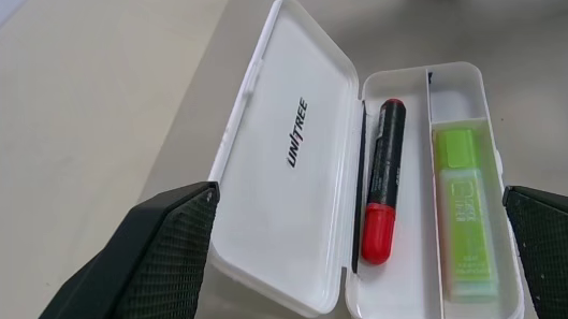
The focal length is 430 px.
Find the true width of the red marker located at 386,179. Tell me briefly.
Roughly 16 millimetres.
